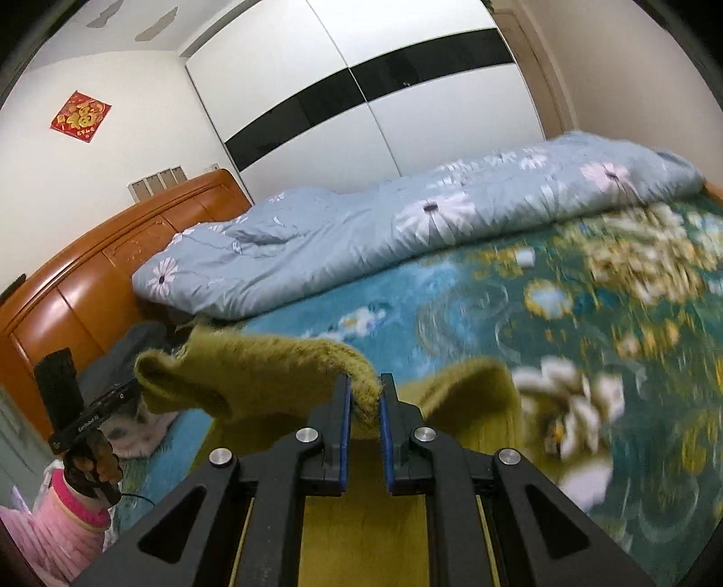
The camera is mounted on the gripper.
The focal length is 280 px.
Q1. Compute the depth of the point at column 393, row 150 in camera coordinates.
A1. 156.5 cm

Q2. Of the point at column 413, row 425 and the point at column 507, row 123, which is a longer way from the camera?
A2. The point at column 507, row 123

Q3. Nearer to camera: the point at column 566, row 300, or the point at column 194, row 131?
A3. The point at column 566, row 300

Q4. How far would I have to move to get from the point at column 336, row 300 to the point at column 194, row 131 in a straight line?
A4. 191.8 cm

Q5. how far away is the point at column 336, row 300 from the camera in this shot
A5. 62.1 cm

